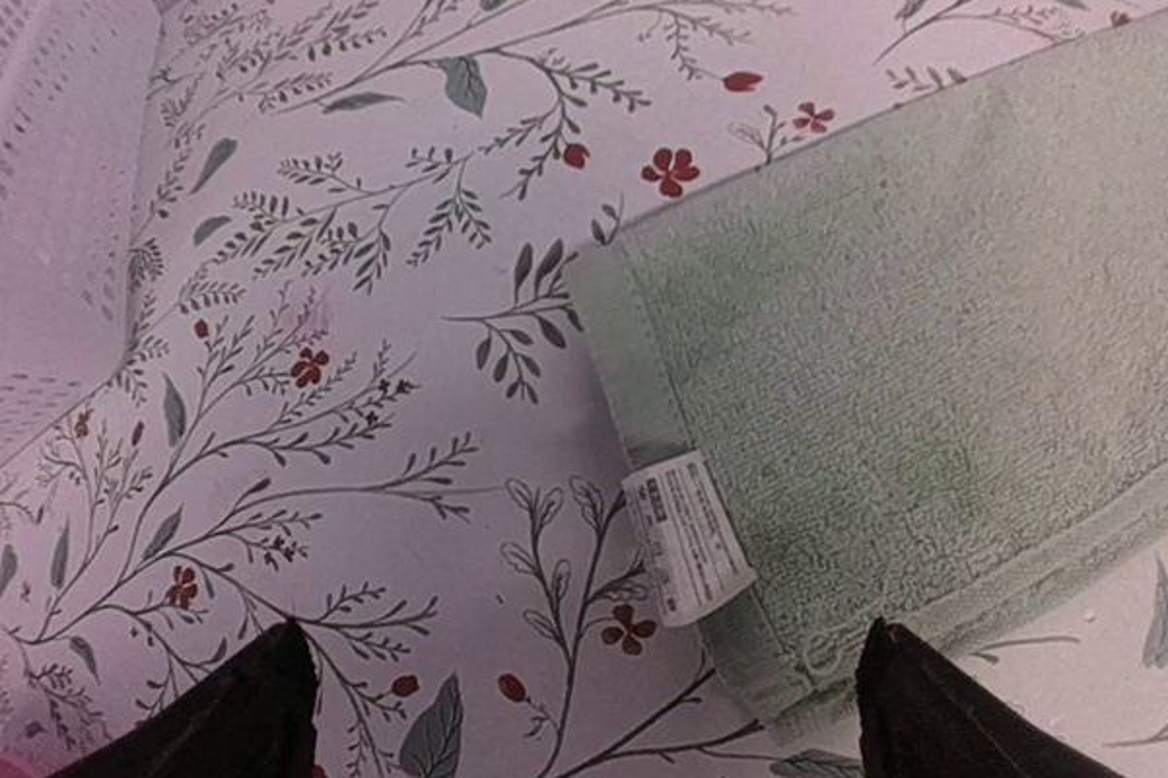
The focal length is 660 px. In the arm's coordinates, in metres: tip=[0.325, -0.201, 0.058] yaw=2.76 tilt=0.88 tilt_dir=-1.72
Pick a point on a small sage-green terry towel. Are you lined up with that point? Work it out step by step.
Small sage-green terry towel: at (926, 335)
Going straight down, the gripper lands at: (651, 646)
Offset right in the image ≈ 0.072 m
Offset up in the image ≈ 0.069 m
Image right, in the arm's axes = (cos(yaw), sin(yaw)) = (cos(2.76), sin(2.76)) = (-0.928, 0.372)
Image up, in the arm's axes = (-sin(yaw), cos(yaw)) = (-0.372, -0.928)
Move = offset right × image right + offset up × image up = 0.072 × (-0.928, 0.372) + 0.069 × (-0.372, -0.928) = (-0.092, -0.037) m
Target = tip + move = (0.325, -0.201) + (-0.092, -0.037) = (0.233, -0.238) m
Length of the move = √((-0.092)² + (-0.037)²) = 0.099 m
Lined up (within 0.02 m)? 0.099 ≥ 0.02, so no
